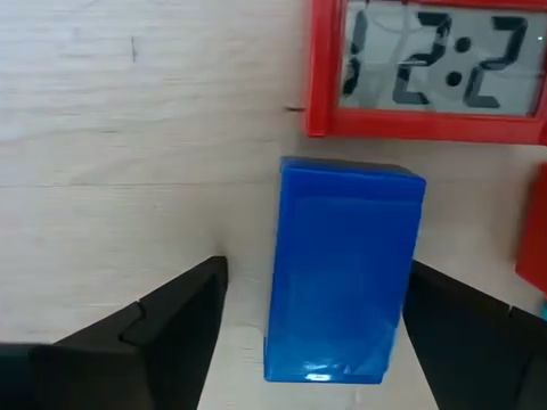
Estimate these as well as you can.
Quick one: the point at 503,320 or the point at 136,252, which is farther out from the camera? -> It's the point at 136,252.
Tell me the distance from the camera to the point at 270,249. -> Approximately 10.5 centimetres.
does the camera sit more than 5.1 centimetres from the point at 14,354 -> No
the depth at the point at 462,259? -> Its depth is about 10.7 centimetres.
Give me the range from the camera to the point at 382,368. -> Roughly 9.3 centimetres.
Let me know the depth of the point at 129,46. -> 8.8 centimetres, roughly.
